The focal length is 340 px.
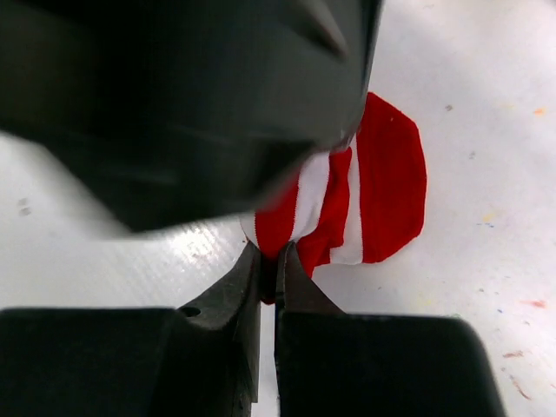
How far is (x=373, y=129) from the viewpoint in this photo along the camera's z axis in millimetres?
149

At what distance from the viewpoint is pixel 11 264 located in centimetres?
17.7

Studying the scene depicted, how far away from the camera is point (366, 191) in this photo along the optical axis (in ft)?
0.484

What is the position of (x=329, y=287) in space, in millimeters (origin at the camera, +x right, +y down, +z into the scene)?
(22, 39, 166)

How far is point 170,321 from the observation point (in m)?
0.036

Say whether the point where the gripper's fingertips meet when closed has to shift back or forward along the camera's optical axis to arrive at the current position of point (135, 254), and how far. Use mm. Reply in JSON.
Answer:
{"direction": "forward", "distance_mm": 23}

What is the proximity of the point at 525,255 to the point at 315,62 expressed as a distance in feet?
0.512

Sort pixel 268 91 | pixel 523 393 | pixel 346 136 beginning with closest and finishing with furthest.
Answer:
pixel 268 91 < pixel 346 136 < pixel 523 393

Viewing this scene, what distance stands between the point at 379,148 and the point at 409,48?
0.059 m

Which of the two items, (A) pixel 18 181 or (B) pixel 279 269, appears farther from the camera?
(A) pixel 18 181

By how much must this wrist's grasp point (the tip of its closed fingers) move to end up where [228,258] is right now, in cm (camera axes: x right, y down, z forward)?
(-2.3, 0.7, 2.0)

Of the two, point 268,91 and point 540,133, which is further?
point 540,133

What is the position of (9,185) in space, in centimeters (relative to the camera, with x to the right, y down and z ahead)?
(-14.5, -1.1, 17.8)

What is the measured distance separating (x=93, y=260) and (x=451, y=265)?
179mm

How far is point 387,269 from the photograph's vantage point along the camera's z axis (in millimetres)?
165

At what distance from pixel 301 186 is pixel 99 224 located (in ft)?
0.375

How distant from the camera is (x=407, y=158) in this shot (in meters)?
0.149

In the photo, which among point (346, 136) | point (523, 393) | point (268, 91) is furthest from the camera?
point (523, 393)

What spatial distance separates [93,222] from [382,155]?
0.147 metres

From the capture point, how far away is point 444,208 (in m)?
0.164

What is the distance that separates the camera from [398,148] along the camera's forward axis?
5.87 inches

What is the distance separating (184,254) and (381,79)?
0.131 m

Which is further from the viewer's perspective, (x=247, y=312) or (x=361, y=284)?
(x=361, y=284)

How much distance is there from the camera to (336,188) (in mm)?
134

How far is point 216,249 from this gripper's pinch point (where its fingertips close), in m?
0.035

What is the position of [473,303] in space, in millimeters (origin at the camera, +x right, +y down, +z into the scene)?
(90, 46, 162)

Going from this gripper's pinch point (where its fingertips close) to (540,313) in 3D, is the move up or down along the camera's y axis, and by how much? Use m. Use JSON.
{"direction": "down", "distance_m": 0.032}
